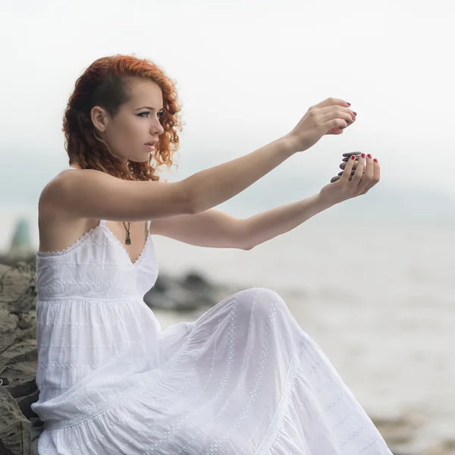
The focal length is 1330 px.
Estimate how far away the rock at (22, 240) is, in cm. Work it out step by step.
Edges: (25, 218), (15, 257)
Real span ≈ 26.1 cm
Span in pixels = √((25 − 15)² + (257 − 218)²) = 40 px
Depth = focal length × real span / span in pixels = 1330 × 26.1 / 40 = 867.8 cm
